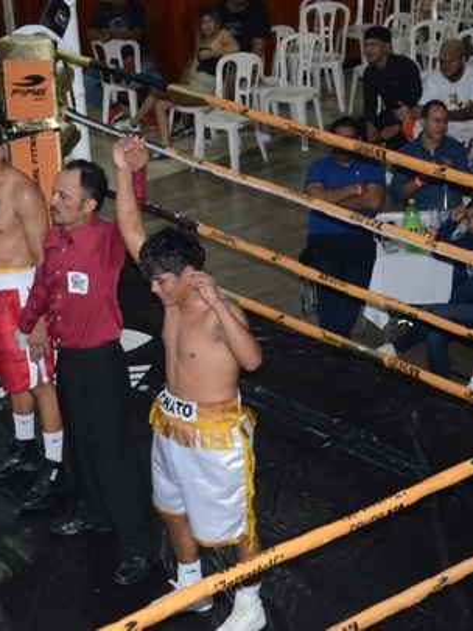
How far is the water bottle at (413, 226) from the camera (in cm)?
614.5
